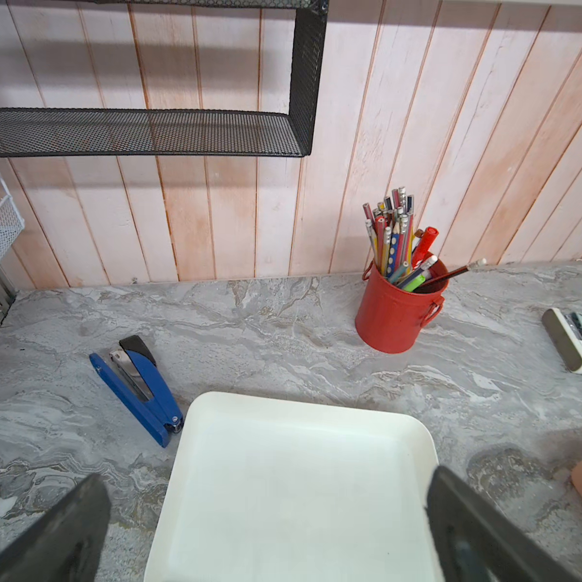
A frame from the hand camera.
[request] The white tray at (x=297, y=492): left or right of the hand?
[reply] Right.
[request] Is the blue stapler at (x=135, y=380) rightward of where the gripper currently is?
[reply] No.
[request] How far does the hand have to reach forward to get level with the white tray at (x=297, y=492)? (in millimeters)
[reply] 156 mm.
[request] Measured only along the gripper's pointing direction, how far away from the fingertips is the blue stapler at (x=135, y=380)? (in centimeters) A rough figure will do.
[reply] 25 cm.
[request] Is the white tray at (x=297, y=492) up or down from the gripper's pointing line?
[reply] Down.
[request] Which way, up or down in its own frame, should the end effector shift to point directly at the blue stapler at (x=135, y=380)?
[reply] Down.
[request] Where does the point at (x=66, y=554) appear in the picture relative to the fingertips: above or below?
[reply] Below.
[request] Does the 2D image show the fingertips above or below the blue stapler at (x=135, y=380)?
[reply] Below.
